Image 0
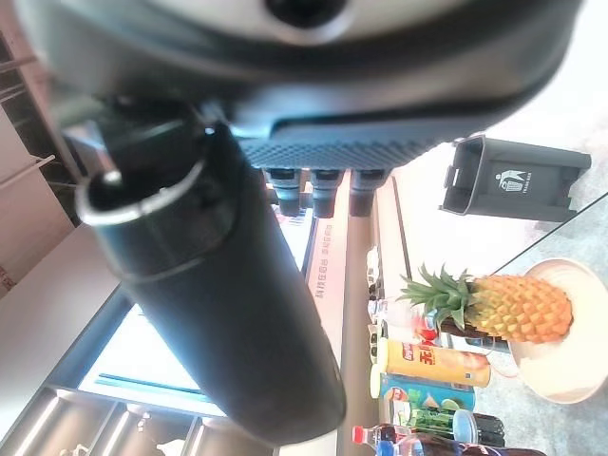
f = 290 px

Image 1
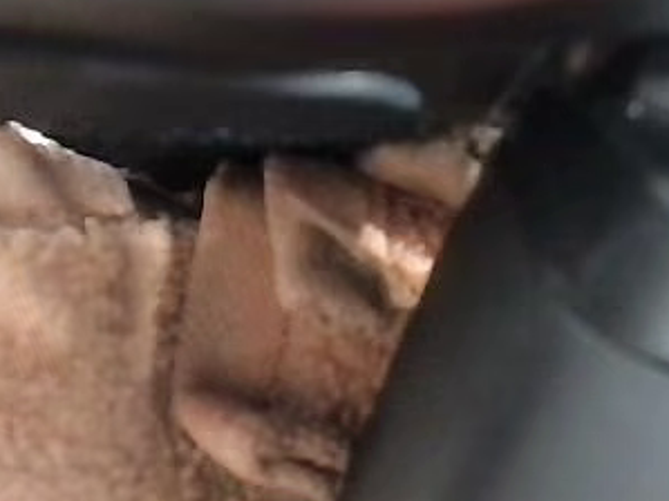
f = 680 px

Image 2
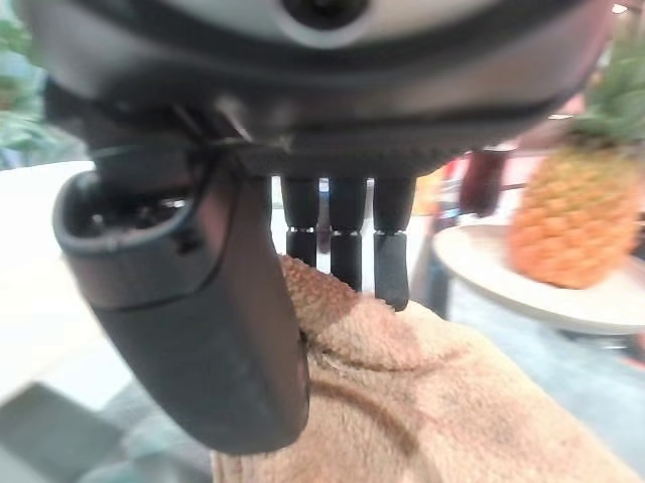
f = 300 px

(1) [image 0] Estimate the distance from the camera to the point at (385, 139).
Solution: Along the camera's viewing axis, the point at (385, 139) is 6.3 centimeters out.
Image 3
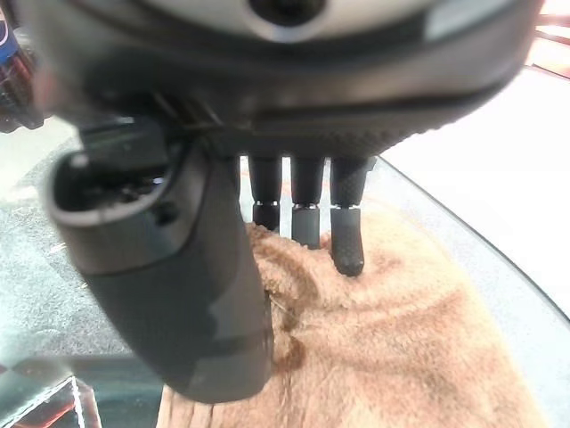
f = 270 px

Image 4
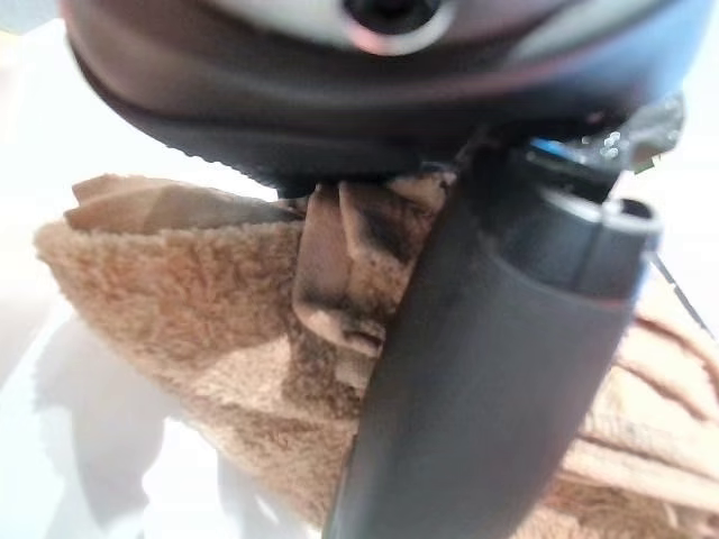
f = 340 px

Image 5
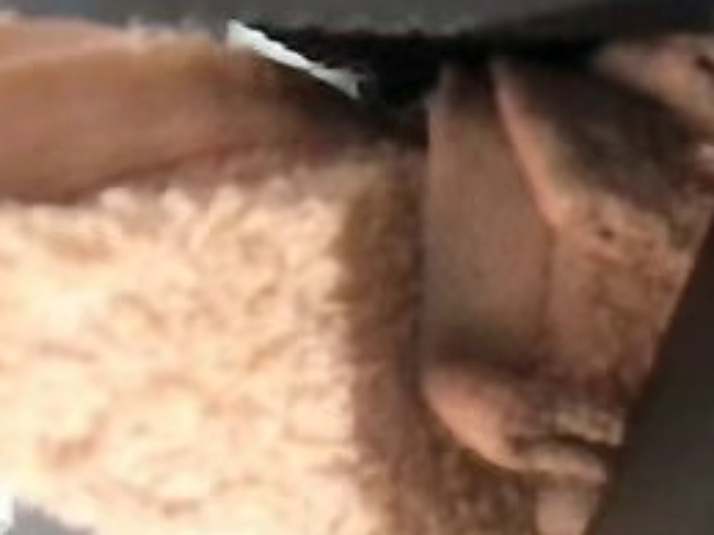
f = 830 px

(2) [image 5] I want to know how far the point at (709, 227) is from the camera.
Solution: The depth of the point at (709, 227) is 6.4 centimeters.
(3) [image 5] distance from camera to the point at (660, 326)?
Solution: The distance between the lens and the point at (660, 326) is 7.1 centimeters.
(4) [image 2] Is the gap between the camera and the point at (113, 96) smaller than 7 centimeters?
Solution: yep
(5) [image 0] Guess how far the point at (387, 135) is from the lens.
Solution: From the lens, the point at (387, 135) is about 6.1 centimeters away.
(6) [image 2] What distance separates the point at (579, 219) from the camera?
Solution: The camera sees the point at (579, 219) at a depth of 24.1 centimeters.
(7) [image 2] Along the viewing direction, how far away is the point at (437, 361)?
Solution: The point at (437, 361) has a depth from the camera of 9.7 centimeters.
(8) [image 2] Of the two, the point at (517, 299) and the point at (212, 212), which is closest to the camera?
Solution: Comparing how far the point at (517, 299) and the point at (212, 212) are from the camera, the nearer is the point at (212, 212).
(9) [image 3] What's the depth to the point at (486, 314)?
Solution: The point at (486, 314) lies at roughly 13.6 centimeters from the camera.
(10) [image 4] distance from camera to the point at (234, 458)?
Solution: The point at (234, 458) is at a depth of 8.3 centimeters.
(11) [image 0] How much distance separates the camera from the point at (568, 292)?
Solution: The camera sees the point at (568, 292) at a depth of 39.3 centimeters.
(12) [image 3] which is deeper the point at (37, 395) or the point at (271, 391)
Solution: Depth comparison of the point at (37, 395) and the point at (271, 391): the farther is the point at (37, 395).
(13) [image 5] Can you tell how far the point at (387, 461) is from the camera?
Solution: Looking through the camera, the point at (387, 461) is about 8.5 centimeters away.
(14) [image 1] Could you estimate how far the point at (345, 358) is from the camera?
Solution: The range from the camera to the point at (345, 358) is 7.3 centimeters.
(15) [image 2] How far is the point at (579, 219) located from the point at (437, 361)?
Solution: Measured point to point, the point at (579, 219) and the point at (437, 361) are 22.8 centimeters apart.
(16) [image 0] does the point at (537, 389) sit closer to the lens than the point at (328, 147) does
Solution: nope
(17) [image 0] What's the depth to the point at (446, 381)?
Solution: From the look of it, the point at (446, 381) is 57.5 centimeters from the camera.
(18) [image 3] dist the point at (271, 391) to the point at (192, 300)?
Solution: Measured point to point, the point at (271, 391) and the point at (192, 300) are 7.6 centimeters apart.
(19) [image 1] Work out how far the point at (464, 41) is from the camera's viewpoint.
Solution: The point at (464, 41) is at a depth of 5.6 centimeters.
